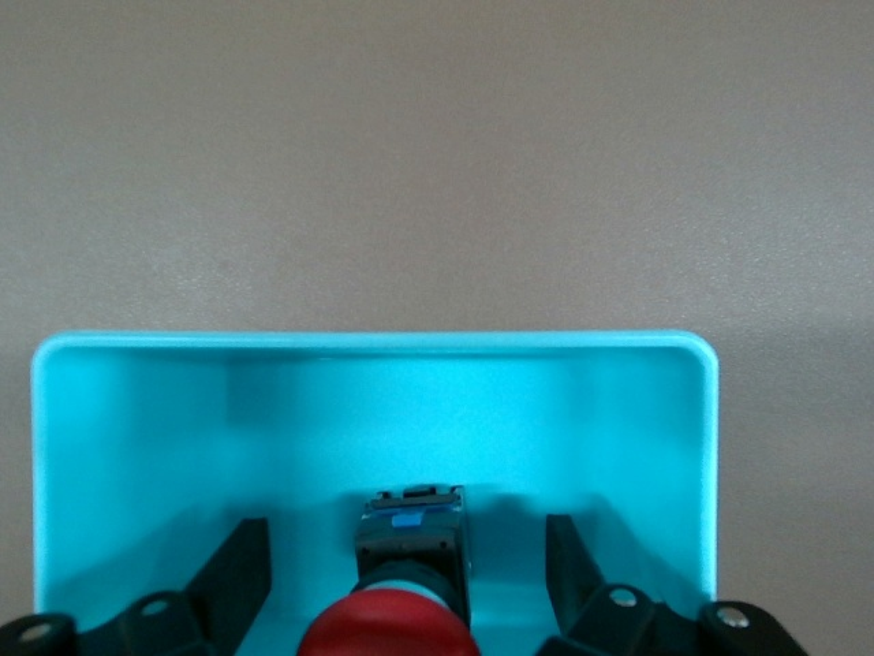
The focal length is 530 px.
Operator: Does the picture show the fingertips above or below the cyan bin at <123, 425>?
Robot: below
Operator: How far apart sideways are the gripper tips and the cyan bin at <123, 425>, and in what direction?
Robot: 7.5 cm to the left
